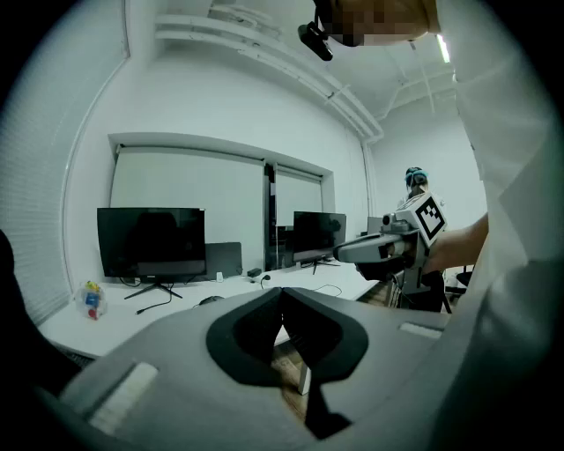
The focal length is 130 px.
what depth is point (330, 122) at
I need it in feet. Format: JSON Answer: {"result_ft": 5.7}
For point (349, 169) and point (167, 158), how much farther from the camera is the first in feet? Format: JSON Answer: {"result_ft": 3.5}
Depth reading at point (382, 166) in feet? Format: JSON Answer: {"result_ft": 7.0}
Please report the distance between the lens and point (315, 205). I need it in feet. Format: JSON Answer: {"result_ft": 5.4}
Can you tell how far point (346, 125) is from the camera in feet? Format: JSON Answer: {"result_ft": 6.6}
